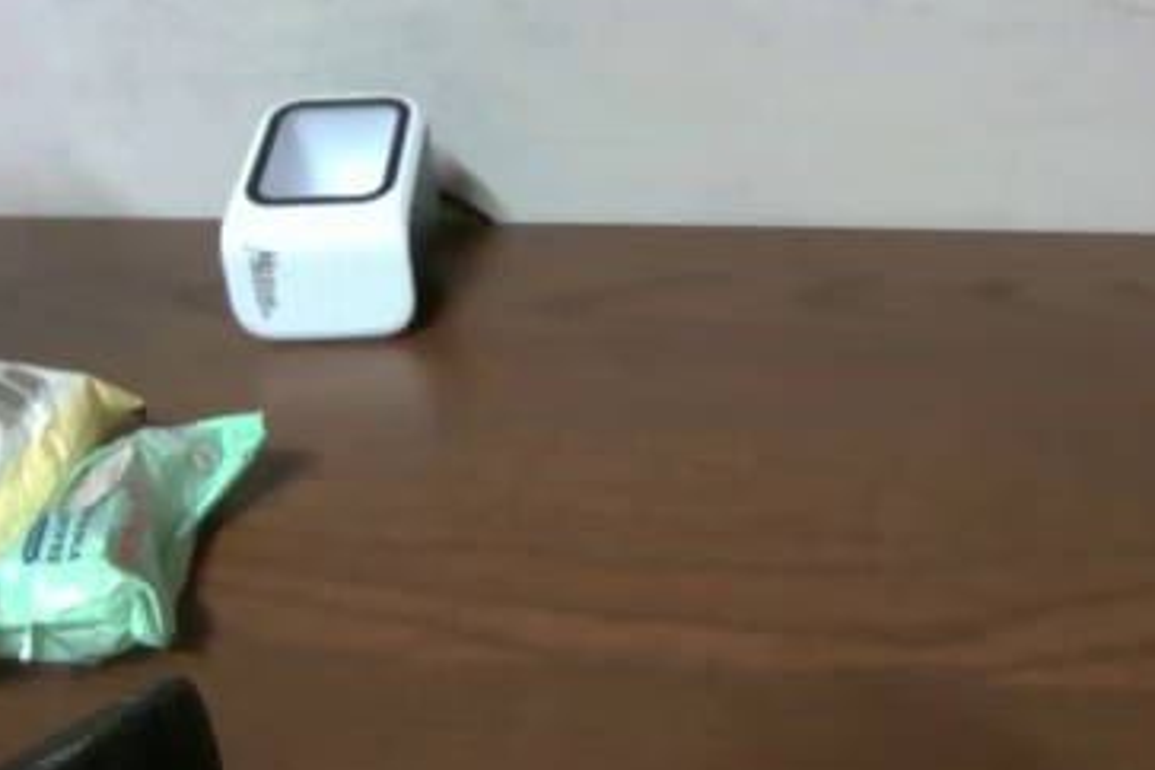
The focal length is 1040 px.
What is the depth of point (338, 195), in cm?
48.1
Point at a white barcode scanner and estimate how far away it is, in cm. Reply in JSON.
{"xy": [332, 205], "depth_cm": 47.5}
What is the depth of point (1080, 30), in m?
0.53
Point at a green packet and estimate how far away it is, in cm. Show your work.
Location: (77, 593)
Edge pixels: (19, 660), (259, 414)
Size in pixels = √((259 - 19)² + (660 - 414)²) = 344 px
Physical size ≈ 11.0 cm
Depth = focal length · physical size / size in pixels = 1040 · 11.0 / 344 = 33.3 cm
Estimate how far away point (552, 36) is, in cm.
55.8
